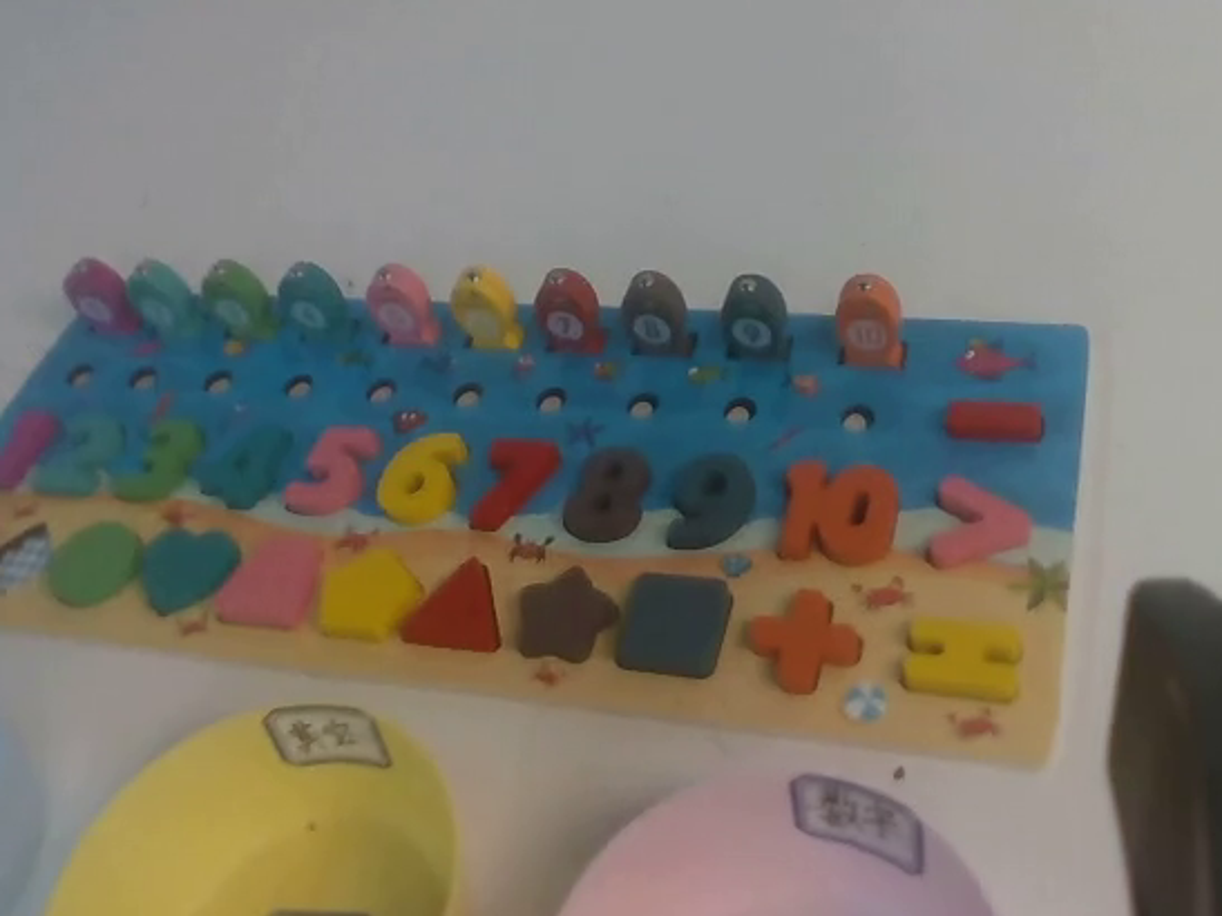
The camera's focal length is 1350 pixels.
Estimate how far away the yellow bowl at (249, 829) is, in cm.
38.9
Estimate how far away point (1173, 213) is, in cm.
52.9
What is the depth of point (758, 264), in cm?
56.4
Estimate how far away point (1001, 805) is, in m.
0.389
